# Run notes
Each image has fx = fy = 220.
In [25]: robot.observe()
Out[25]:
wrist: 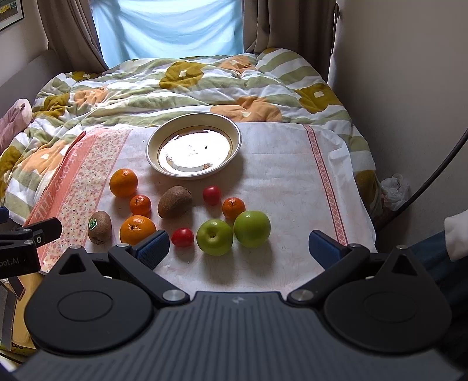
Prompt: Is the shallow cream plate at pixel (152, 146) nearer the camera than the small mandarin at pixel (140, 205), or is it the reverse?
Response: The small mandarin

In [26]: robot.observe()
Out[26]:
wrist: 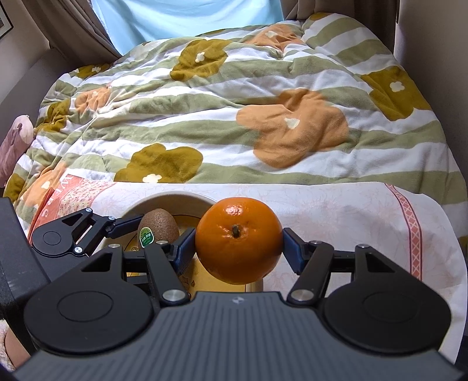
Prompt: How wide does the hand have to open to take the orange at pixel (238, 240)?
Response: 5.1 cm

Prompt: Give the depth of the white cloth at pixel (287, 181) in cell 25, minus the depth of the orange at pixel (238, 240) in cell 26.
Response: 29.4 cm

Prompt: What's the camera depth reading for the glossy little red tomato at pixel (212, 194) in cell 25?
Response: 36.6 cm

